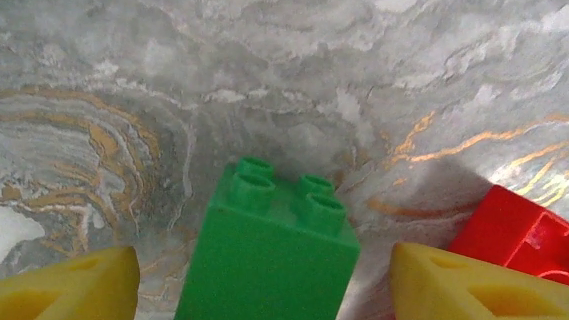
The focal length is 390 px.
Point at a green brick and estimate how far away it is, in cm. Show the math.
Pixel: (275, 258)
Opposite edges: (194, 253), (342, 296)
Size in pixels = sqrt((342 - 194)^2 + (296 - 253)^2) = 154 px
Physical size: about 3.2 cm
Distance = focal length * physical size / size in pixels = 390 * 3.2 / 154 = 8.1 cm
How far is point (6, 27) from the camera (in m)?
0.10
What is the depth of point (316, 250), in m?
0.08
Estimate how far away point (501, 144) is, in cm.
10.4
